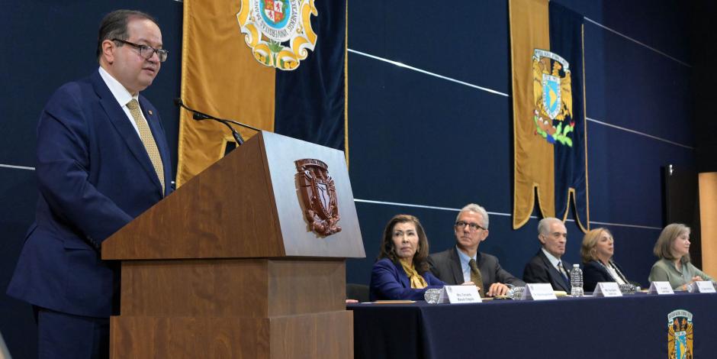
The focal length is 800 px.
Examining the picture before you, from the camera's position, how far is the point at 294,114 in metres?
4.71

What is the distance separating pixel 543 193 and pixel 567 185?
0.42 meters

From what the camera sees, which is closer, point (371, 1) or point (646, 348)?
point (646, 348)

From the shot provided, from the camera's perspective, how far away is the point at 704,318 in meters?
4.02

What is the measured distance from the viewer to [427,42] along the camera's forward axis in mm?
5934

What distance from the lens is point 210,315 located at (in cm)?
181

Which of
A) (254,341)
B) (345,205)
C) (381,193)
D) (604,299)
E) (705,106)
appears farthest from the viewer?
(705,106)

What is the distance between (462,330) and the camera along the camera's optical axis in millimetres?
2564

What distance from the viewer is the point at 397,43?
5648mm

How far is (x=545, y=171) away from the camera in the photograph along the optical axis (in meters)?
6.91

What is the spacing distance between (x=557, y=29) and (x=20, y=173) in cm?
518

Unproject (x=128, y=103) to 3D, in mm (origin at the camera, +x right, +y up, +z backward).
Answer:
(-637, 210, -2221)

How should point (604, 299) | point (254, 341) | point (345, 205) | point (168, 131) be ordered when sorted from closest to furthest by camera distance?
point (254, 341) < point (345, 205) < point (604, 299) < point (168, 131)

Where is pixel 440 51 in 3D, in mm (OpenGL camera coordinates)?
(620, 966, -6059)

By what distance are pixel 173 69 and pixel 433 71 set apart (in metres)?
2.42

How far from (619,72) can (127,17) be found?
22.8ft

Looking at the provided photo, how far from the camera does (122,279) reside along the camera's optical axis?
6.30 feet

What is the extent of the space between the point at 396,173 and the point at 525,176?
1626 mm

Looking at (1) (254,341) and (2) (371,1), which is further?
(2) (371,1)

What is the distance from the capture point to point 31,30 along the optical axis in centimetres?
347

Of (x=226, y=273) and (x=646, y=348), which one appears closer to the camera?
(x=226, y=273)

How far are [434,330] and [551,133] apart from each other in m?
4.88

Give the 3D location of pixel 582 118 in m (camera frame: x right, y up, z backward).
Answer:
(2.09, 0.57, -7.47)
